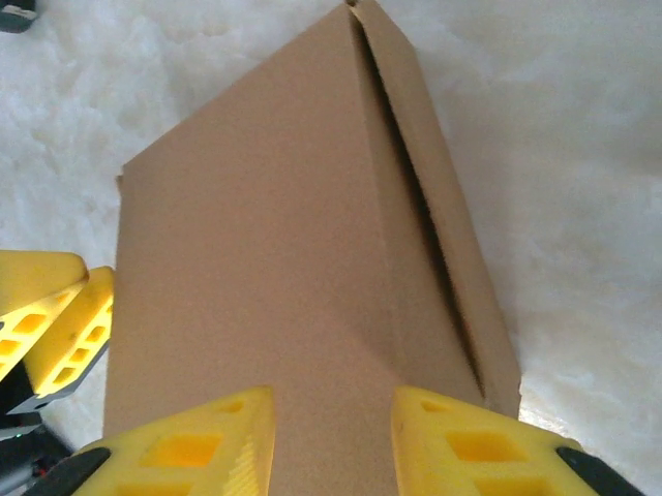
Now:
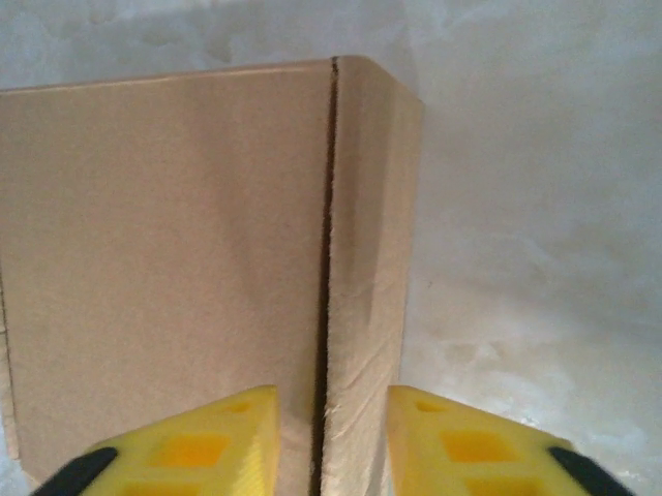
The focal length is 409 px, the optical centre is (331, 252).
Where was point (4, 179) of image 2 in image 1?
[152, 160]
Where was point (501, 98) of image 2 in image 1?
[523, 138]
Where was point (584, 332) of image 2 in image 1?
[562, 306]
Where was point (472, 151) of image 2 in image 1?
[499, 173]
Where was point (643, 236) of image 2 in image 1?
[609, 244]
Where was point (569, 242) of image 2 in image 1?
[559, 244]
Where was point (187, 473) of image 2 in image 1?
on the gripper
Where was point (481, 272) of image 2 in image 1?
[495, 258]
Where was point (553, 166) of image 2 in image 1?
[554, 191]
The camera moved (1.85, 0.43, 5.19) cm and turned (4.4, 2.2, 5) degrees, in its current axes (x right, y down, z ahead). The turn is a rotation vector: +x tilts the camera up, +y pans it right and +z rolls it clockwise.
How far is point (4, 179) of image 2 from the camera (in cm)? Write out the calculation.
In image 1: (152, 160)
Lens distortion: small
With the camera's turn undone = (152, 160) rotated by (-4.4, -2.2, -5) degrees = (129, 208)
Parallax in x = 129 - 4 = 125 px
Pixels from centre = 129 - 331 = -202 px
Depth = (focal length * move right - pixels from centre * move ahead) / parallax = (409 * 1.85 - (-202) * 5.19) / 125 = (756.65 - (-1048.38)) / 125 = 1805.03 / 125 = 14.4 cm
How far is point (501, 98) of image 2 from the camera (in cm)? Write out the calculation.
In image 1: (523, 138)
Lens distortion: small
With the camera's turn undone = (523, 138) rotated by (-4.4, -2.2, -5) degrees = (492, 158)
Parallax in y = 158 - 98 = 60 px
Pixels from centre = 158 - 252 = -94 px
Depth = (focal length * move down - pixels from centre * move ahead) / parallax = (409 * 0.43 - (-94) * 5.19) / 60 = (175.87 - (-487.86)) / 60 = 663.73 / 60 = 11.1 cm
